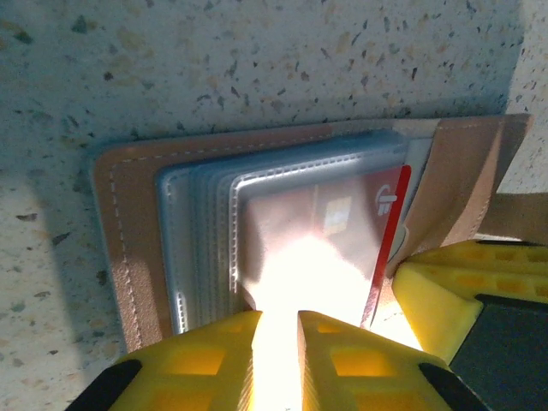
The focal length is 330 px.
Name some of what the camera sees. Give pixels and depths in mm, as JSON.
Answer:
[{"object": "speckled table", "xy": [257, 51], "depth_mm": 74}, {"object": "card holder", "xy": [128, 257], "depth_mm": 76}]

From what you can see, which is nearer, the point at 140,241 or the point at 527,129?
the point at 140,241

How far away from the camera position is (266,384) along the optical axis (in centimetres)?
11.6

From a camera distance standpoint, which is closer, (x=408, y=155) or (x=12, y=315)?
(x=12, y=315)

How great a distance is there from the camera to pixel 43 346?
0.079m

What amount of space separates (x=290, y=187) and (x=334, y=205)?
0.017 meters

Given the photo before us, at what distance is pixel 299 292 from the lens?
0.098 meters

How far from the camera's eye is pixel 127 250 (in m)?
0.075

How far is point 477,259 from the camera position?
13.6cm

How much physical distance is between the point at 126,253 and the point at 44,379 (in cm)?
4.3

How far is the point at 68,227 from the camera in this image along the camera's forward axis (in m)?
0.070

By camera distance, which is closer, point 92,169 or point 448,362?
point 92,169

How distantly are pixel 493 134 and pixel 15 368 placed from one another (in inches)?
6.75

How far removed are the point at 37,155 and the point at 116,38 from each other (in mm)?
26

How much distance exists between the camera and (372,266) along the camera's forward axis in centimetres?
11.4

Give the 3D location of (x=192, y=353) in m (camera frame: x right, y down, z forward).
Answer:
(-0.017, 0.031, 0.070)

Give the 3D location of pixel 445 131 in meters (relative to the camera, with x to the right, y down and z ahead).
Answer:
(0.059, -0.025, 0.114)

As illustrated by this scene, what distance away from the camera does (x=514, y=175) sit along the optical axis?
0.173 metres
